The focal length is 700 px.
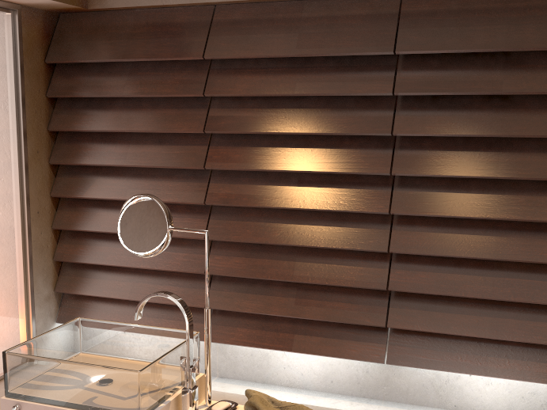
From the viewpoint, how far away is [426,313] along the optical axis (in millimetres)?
3435

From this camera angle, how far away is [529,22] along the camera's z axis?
315cm

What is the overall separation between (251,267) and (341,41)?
4.07 feet

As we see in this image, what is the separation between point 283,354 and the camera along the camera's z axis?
386 cm

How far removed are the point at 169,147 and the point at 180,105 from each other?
235 millimetres

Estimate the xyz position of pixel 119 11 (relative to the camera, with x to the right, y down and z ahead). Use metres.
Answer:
(-0.86, -1.08, 3.93)

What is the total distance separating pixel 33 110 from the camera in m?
3.88

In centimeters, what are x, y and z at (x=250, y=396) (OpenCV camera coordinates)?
(-6, 53, 191)

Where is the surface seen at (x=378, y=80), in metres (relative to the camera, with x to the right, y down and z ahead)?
(0.50, -0.59, 3.37)

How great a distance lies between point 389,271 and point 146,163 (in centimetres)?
142

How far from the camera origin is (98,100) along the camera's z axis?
156 inches

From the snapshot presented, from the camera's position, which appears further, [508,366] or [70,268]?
[70,268]

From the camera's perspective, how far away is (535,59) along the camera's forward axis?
3.18 meters

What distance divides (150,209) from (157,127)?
5.96ft

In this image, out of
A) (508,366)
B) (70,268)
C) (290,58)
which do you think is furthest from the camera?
(70,268)

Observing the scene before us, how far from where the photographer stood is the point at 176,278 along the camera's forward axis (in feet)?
12.8

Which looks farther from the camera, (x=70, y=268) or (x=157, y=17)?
(x=70, y=268)

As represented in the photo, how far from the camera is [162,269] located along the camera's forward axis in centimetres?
385

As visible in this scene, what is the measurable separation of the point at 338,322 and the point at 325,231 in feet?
1.54

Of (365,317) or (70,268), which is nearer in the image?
(365,317)

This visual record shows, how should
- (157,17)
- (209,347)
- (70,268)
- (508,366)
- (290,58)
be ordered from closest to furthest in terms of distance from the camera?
(209,347) < (508,366) < (290,58) < (157,17) < (70,268)

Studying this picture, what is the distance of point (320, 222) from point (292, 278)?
32 cm

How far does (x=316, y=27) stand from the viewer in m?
3.49
